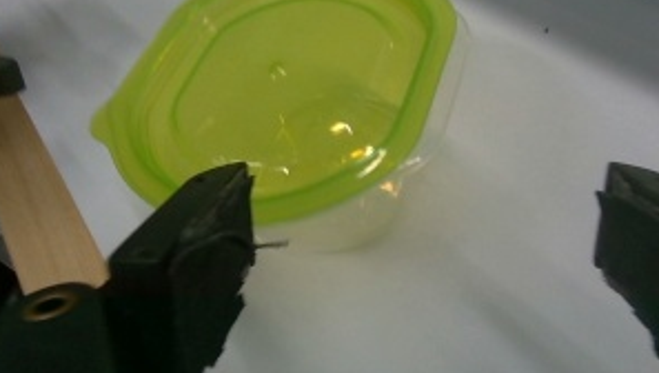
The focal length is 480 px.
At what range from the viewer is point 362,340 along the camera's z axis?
0.163 meters

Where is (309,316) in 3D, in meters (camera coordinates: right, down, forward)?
(-0.006, 0.046, 0.174)

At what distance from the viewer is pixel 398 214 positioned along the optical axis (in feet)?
0.589

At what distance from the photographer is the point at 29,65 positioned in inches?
11.84

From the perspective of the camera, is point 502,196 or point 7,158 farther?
point 7,158

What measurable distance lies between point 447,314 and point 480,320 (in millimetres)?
11

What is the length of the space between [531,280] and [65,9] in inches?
12.63

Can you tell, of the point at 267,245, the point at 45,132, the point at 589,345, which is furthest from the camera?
the point at 45,132

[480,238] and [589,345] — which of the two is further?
[480,238]

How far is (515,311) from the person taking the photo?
150mm

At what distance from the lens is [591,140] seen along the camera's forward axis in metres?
0.167

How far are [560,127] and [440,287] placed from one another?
2.99 inches

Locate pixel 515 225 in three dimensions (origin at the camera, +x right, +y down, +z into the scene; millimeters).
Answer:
(65, 14, 163)

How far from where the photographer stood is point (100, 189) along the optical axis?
0.768 feet

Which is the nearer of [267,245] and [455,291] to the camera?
[455,291]

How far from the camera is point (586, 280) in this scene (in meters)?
0.147

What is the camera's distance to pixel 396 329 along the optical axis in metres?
0.161

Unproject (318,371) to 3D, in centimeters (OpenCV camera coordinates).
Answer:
(-0.3, 6.1, 16.4)

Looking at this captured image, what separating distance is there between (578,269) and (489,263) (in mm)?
28

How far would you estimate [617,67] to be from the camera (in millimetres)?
177

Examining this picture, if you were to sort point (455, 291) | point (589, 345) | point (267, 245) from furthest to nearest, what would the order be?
point (267, 245) > point (455, 291) > point (589, 345)

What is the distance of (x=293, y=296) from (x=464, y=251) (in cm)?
6.3
